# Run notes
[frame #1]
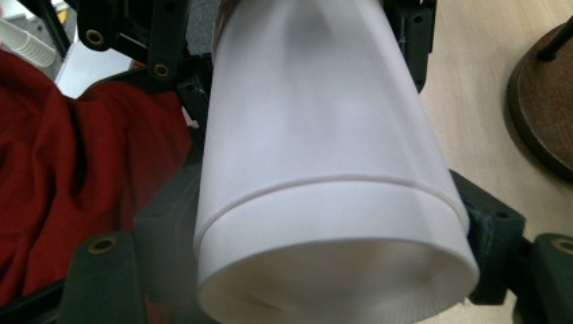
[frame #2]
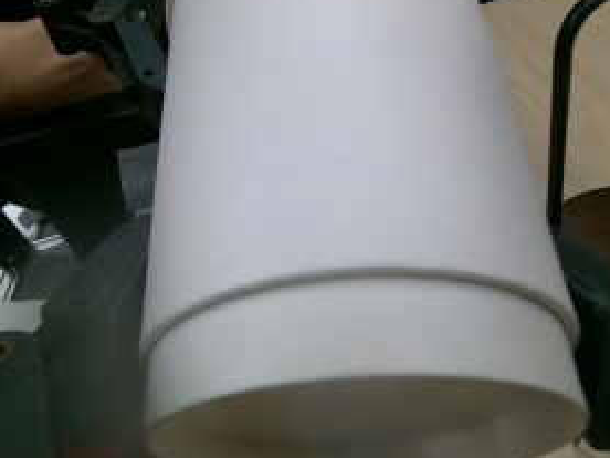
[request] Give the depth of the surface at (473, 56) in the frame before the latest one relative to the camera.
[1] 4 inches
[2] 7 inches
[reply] 2
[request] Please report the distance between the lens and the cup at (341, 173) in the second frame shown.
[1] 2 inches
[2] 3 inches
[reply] 1
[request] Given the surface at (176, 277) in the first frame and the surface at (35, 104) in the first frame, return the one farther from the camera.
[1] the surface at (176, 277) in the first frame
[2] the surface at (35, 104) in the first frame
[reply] 2
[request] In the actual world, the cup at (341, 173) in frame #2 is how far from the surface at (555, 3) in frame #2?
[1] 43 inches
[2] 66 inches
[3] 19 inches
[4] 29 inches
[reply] 3
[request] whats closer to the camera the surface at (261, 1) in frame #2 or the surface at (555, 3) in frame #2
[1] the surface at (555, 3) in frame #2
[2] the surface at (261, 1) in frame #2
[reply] 2
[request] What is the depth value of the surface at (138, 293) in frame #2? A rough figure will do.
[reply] 3 inches
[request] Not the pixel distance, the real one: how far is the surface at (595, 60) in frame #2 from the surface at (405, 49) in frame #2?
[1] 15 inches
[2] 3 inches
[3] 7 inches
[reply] 1
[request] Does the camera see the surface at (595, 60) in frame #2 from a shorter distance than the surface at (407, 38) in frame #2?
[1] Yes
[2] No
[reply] 2
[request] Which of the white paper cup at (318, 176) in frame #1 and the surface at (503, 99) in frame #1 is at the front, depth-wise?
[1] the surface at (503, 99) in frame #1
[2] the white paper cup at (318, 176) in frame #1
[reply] 2
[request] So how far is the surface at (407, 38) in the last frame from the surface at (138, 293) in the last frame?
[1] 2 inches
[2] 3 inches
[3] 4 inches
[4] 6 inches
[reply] 1
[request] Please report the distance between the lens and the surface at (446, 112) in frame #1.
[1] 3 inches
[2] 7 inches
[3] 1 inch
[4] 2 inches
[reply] 2
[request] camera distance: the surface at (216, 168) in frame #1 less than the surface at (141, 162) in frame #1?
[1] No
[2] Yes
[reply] 2
